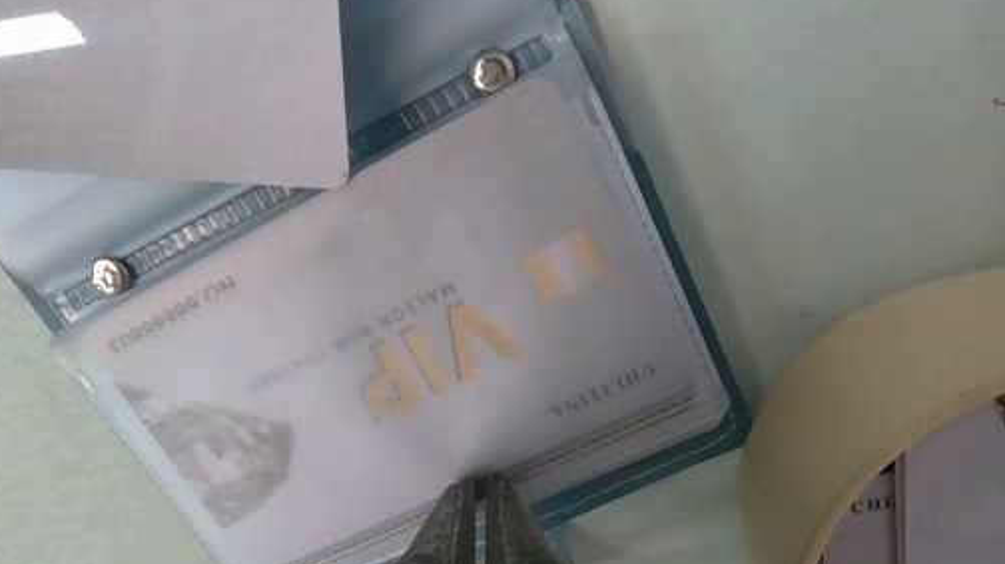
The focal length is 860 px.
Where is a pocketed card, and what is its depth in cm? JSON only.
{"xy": [435, 335], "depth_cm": 13.5}
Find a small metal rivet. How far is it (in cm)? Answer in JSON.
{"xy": [495, 66], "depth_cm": 12.3}
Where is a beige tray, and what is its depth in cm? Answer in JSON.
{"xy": [964, 339], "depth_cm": 11.9}
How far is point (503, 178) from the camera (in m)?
0.13
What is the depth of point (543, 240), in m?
0.13
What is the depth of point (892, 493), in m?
0.14
